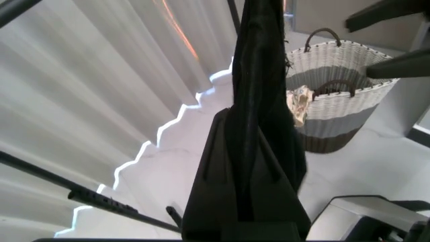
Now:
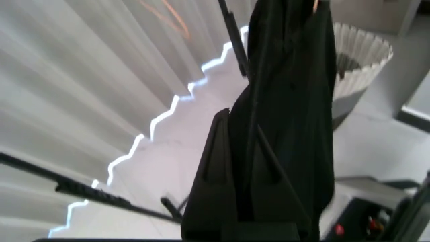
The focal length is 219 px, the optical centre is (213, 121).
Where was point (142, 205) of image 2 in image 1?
[148, 214]
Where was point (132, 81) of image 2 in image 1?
[142, 89]
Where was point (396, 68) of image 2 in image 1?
[407, 85]
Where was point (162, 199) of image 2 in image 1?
[167, 208]
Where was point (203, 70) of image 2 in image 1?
[211, 80]
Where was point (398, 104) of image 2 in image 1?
[409, 122]
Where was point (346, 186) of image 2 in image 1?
[354, 203]
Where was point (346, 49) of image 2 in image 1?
[356, 66]
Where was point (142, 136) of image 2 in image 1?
[148, 142]
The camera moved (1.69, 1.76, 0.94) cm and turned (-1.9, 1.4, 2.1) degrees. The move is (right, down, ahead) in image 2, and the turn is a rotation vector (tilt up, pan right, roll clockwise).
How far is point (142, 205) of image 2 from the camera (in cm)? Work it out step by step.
In image 1: (148, 214)
Lens distortion: small
With the camera's turn undone = (148, 214) rotated by (1.9, -1.4, -2.1) degrees = (146, 209)
Parallax in x = 146 - 142 = 4 px, too small to triangulate
Depth ~ 128.1 cm
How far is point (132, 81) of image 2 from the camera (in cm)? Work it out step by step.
In image 1: (142, 89)
Lens distortion: small
With the camera's turn undone = (142, 89) rotated by (1.9, -1.4, -2.1) degrees = (134, 84)
Parallax in y = 84 - 81 = 3 px, too small to triangulate
Depth ~ 129.0 cm
